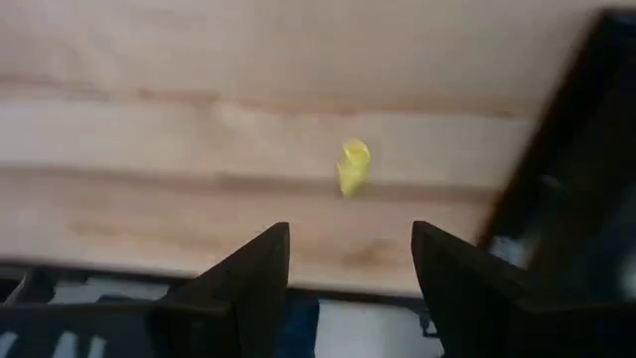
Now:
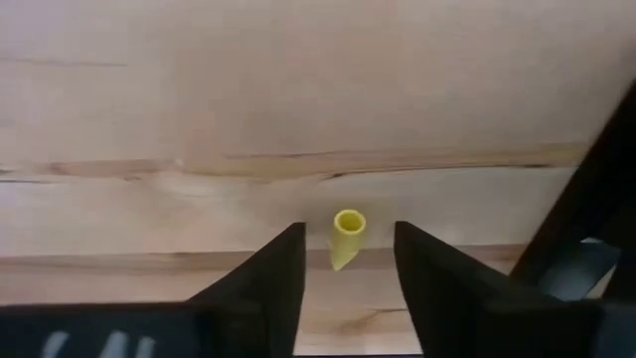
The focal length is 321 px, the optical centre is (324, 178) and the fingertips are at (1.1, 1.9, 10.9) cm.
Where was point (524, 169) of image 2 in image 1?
[495, 117]
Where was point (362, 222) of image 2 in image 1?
[366, 152]
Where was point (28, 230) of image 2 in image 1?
[112, 145]
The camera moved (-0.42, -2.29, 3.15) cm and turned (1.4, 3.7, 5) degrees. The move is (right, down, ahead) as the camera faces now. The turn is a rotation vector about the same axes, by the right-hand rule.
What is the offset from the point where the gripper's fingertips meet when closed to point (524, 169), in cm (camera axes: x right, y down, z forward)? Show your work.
Match in image 1: (495, 117)
Lens distortion: small
With the camera's turn undone = (495, 117) rotated by (-1.4, -3.7, -5) degrees = (463, 114)
Parallax in x = 463 - 524 = -61 px
Pixels from centre = 463 - 324 = 139 px
Depth = (focal length * move right - pixels from centre * move ahead) / parallax = (321 * (-0.42) - 139 * 3.15) / (-61) = (-134.82 - 437.85) / (-61) = -572.67 / (-61) = 9.4 cm
Right of the camera = (x - centre x) * depth / focal length = (524 - 324) * 9.4 / 321 = 5.9 cm
Down from the camera = (y - centre y) * depth / focal length = (169 - 178) * 9.4 / 321 = -0.3 cm
From the fingertips = (right, down, depth) - fingertips = (5.9, -0.3, 9.4) - (1.1, 1.9, 10.9) = (4.8, -2.2, -1.5) cm
If I closed now, would that point be between the fingertips? no
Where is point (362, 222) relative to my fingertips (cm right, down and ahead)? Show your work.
Match in image 1: (366, 152)
Lens distortion: small
With the camera's turn undone = (366, 152) rotated by (-1.4, -3.7, -5) degrees = (343, 157)
Parallax in y = 157 - 222 = -65 px
Pixels from centre = 157 - 178 = -21 px
Depth = (focal length * move down - pixels from centre * move ahead) / parallax = (321 * (-2.29) - (-21) * 3.15) / (-65) = (-735.09 - (-66.15)) / (-65) = -668.94 / (-65) = 10.3 cm
Right of the camera = (x - centre x) * depth / focal length = (362 - 324) * 10.3 / 321 = 1.2 cm
Down from the camera = (y - centre y) * depth / focal length = (222 - 178) * 10.3 / 321 = 1.4 cm
From the fingertips = (right, down, depth) - fingertips = (1.2, 1.4, 10.3) - (1.1, 1.9, 10.9) = (0.1, -0.5, -0.6) cm
If I closed now, would that point be between the fingertips? yes
